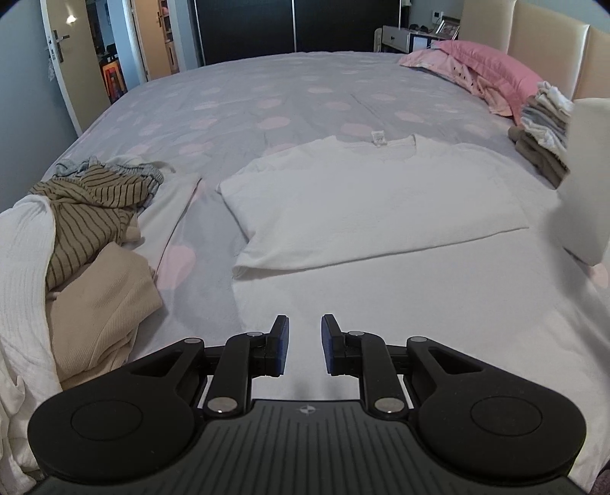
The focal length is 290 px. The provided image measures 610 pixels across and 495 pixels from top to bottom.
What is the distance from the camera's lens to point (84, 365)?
181mm

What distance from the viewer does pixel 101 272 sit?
0.763 ft

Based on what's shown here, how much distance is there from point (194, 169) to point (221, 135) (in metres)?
0.138

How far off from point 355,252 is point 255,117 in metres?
0.460

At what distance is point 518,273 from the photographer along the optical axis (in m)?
0.295

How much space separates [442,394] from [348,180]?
38.8 centimetres

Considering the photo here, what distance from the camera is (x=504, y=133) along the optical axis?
0.586 m

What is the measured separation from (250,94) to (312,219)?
1.942 feet

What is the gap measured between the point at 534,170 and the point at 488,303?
44.6cm

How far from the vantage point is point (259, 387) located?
225 mm

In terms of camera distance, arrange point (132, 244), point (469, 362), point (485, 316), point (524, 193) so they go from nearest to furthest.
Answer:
point (469, 362) → point (485, 316) → point (132, 244) → point (524, 193)

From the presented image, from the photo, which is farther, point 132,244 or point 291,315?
point 132,244

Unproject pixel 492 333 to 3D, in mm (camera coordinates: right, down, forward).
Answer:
(196, 83, 248)

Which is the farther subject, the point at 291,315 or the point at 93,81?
the point at 93,81

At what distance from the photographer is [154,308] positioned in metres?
0.256

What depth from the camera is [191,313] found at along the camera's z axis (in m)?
0.276

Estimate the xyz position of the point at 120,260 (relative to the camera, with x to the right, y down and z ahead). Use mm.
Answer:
(-195, 5, 251)

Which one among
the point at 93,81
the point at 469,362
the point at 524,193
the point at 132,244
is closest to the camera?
the point at 469,362

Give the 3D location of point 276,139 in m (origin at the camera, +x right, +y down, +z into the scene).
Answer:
(-0.060, -0.224, 0.516)

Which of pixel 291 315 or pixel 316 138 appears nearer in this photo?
pixel 291 315

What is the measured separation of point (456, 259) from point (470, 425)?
0.998 ft

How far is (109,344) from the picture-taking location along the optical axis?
0.206 metres

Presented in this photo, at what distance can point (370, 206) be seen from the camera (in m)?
0.377
